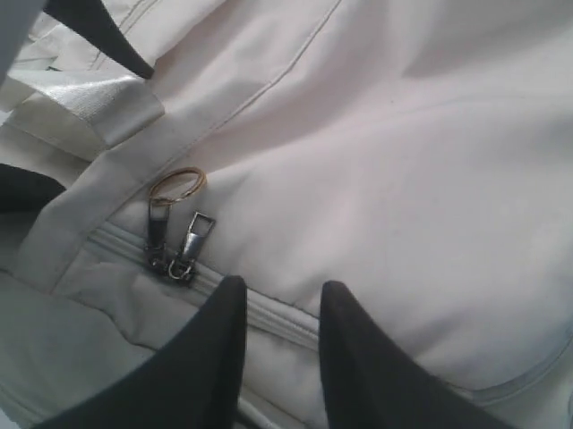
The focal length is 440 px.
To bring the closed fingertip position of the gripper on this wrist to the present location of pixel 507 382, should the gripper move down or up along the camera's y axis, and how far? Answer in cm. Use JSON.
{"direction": "down", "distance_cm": 5.4}

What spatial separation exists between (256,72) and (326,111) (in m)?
0.054

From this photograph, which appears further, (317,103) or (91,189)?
(317,103)

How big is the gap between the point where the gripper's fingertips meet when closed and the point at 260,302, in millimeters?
97

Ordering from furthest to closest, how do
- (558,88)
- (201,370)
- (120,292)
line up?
(558,88), (120,292), (201,370)

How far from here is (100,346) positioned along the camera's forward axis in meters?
0.196

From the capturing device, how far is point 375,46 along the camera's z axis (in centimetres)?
31.5

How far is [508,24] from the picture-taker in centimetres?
28.9

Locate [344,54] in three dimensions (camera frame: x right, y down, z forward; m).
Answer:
(0.041, -0.100, 0.309)

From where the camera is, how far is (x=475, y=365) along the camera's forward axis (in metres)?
0.204

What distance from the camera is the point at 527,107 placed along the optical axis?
0.266 metres

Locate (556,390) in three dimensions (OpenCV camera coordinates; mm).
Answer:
(128, 91, 210)

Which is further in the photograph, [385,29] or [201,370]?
[385,29]

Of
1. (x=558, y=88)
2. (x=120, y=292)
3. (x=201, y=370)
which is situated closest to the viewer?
(x=201, y=370)

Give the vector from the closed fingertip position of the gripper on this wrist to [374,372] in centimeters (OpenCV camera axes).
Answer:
(1.6, -0.2, -4.4)

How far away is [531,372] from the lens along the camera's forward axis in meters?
0.206

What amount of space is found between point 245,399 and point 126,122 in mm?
145

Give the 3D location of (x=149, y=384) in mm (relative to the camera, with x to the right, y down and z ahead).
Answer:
(-21, 29, 68)

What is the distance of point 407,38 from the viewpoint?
308 millimetres

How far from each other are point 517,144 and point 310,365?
17.2 cm

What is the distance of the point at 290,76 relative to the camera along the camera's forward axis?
0.282 m

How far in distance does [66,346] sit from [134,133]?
0.105 meters

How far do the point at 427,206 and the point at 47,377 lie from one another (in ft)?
0.649

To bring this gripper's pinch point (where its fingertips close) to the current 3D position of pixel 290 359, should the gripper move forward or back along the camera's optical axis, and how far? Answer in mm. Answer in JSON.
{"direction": "forward", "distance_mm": 94}

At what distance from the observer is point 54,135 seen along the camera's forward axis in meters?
0.284

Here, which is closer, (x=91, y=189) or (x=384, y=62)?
(x=91, y=189)

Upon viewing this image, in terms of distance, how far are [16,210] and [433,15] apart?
27.1 centimetres
